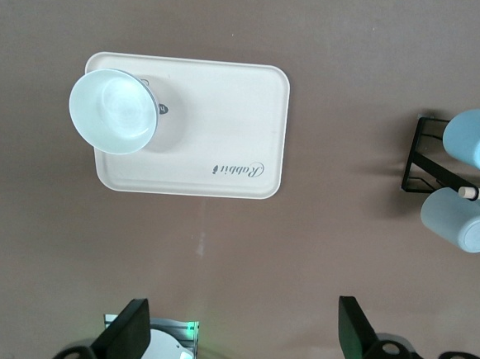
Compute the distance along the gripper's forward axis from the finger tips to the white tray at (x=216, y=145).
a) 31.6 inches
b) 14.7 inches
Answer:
b
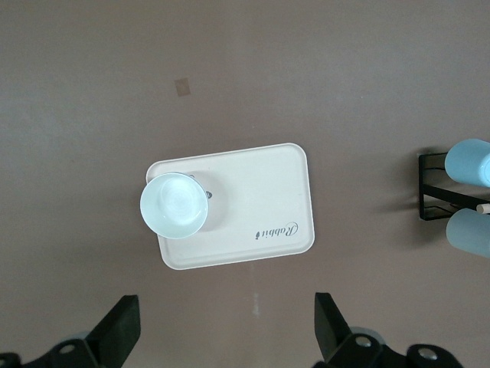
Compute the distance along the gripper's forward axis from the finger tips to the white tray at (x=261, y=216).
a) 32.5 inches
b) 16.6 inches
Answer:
b
